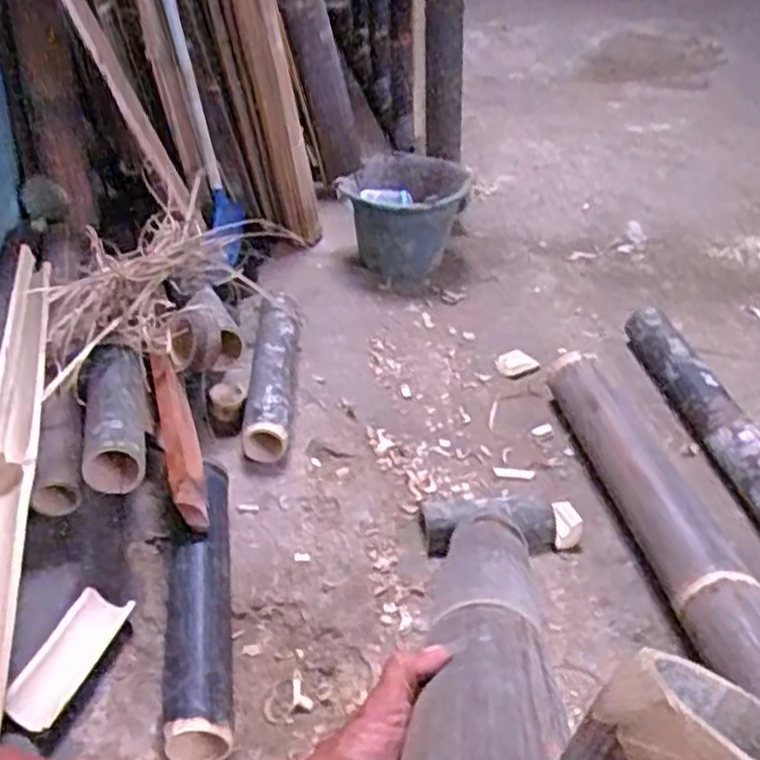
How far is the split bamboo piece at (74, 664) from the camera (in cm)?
84.8
